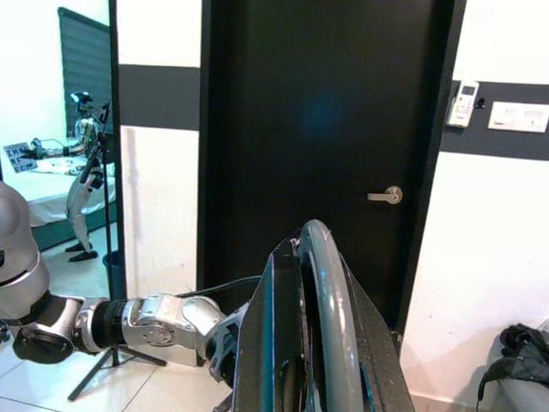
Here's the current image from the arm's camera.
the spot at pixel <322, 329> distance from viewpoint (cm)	6.6
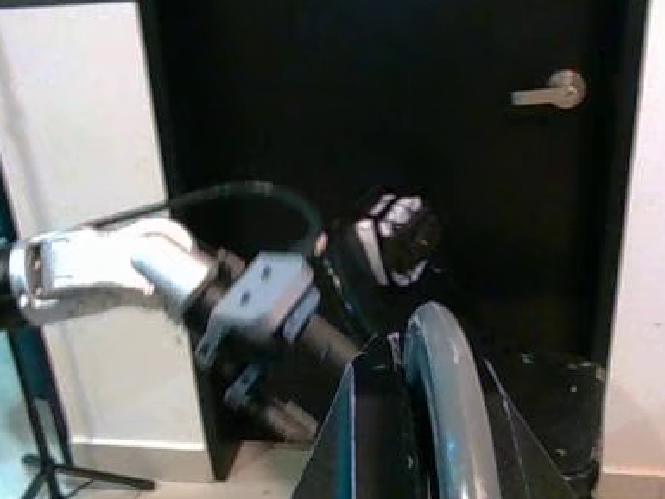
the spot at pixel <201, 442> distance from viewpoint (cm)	151.5
